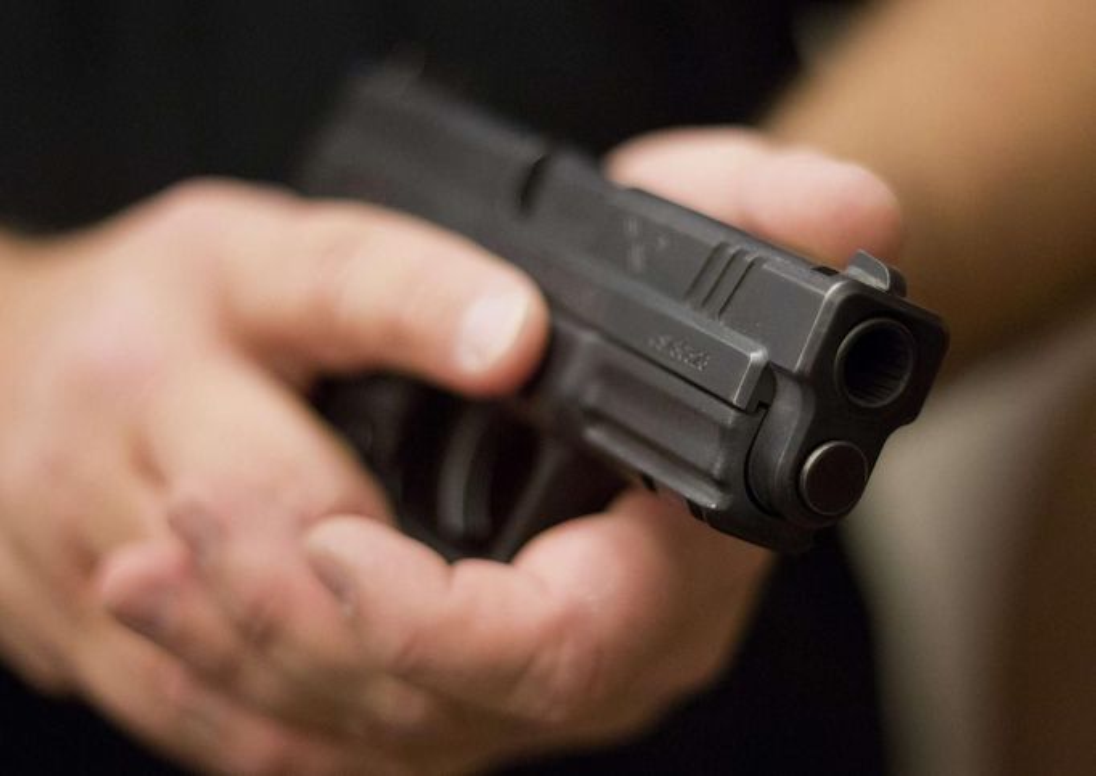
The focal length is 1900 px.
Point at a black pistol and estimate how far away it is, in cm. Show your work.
Position in the image: (621, 347)
Edge pixels: (307, 193), (881, 444)
Size in pixels = √((881 − 307)² + (444 − 193)²) = 626 px
Real size ≈ 12.5 cm
Distance = focal length × real size / size in pixels = 1900 × 12.5 / 626 = 37.9 cm
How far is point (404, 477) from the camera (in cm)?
45.9
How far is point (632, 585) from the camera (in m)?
0.38
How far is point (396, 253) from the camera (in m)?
0.42
